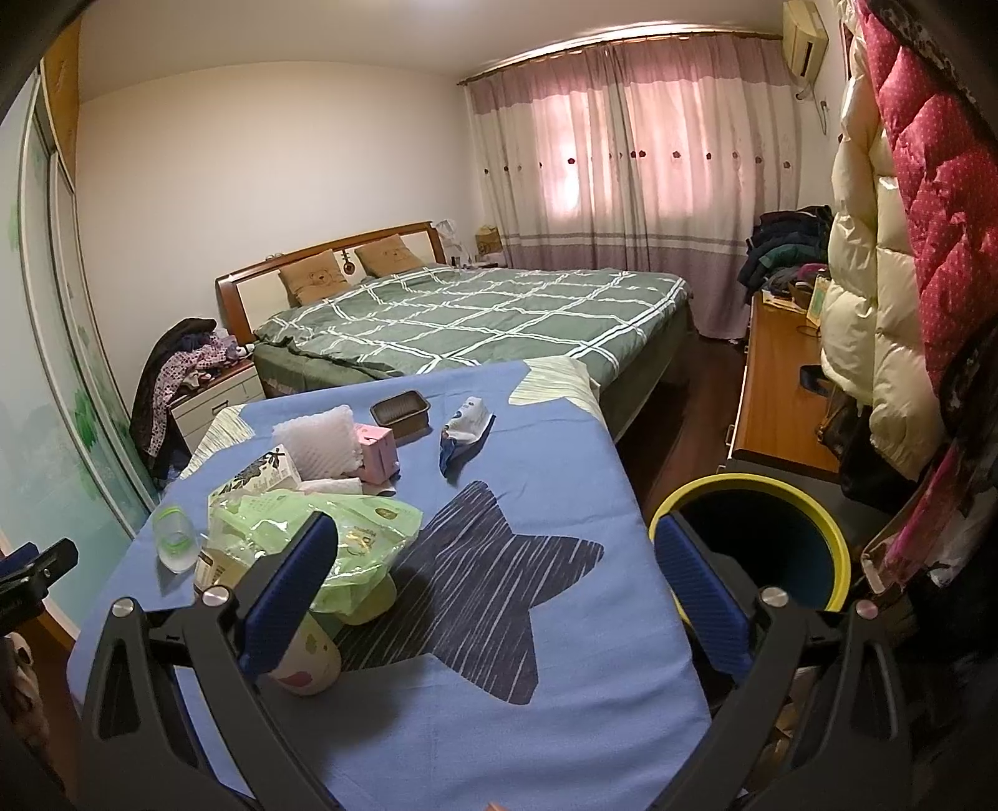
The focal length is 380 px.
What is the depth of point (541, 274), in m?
2.475
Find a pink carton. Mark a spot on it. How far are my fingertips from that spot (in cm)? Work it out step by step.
Where the fingertips would meet: pixel (497, 514), depth ≈ 12.9 cm
Pink carton: pixel (375, 440), depth ≈ 38.2 cm
Forward = object depth - fingertip depth = 38.2 - 12.9 = 25.3 cm
Right of the fingertips ≈ -12.3 cm
Down from the fingertips ≈ -0.4 cm
Total distance = sqrt(forward^2 + right^2 + down^2) = sqrt(25.3^2 + (-12.3)^2 + (-0.4)^2) = 28.1 cm
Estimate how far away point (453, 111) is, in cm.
300.4
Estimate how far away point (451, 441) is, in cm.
39.5
